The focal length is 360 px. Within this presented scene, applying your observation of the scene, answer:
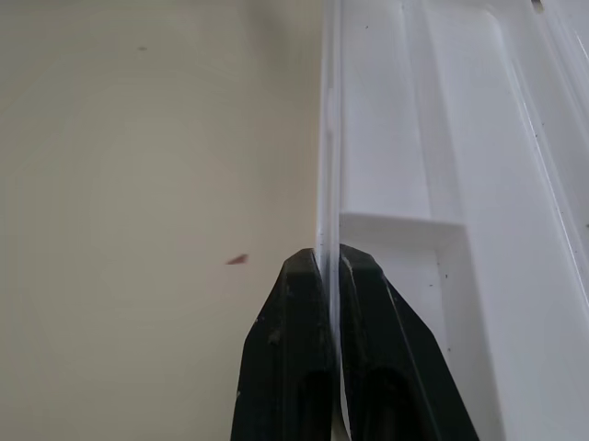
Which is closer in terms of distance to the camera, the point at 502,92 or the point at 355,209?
the point at 355,209

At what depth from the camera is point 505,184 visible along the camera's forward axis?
127mm

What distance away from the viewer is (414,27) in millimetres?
161

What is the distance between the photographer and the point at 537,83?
145mm

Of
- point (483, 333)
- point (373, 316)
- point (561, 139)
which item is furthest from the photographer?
point (561, 139)

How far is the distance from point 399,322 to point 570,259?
8.7cm

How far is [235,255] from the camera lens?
0.397 ft

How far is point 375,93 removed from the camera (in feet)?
0.46

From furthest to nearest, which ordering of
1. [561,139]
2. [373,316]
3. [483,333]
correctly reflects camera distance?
[561,139]
[483,333]
[373,316]

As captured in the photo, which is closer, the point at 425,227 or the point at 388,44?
the point at 425,227

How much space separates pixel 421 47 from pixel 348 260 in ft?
0.40

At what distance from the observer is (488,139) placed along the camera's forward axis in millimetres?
136

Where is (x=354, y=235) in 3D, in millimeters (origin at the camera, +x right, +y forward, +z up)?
(20, 114, -5)

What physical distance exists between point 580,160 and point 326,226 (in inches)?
3.91

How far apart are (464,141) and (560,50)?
0.189 ft

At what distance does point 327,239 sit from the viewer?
0.306 feet

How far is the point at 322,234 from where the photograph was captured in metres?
0.10

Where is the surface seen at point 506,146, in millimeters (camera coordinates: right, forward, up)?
(82, 135, 28)

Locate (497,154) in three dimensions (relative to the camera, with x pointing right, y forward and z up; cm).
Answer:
(7.7, 13.3, 2.4)

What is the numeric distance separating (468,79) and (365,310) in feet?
0.42

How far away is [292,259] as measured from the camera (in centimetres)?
8.3

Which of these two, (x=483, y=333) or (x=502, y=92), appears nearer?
(x=483, y=333)

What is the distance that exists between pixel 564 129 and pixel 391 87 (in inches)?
2.57
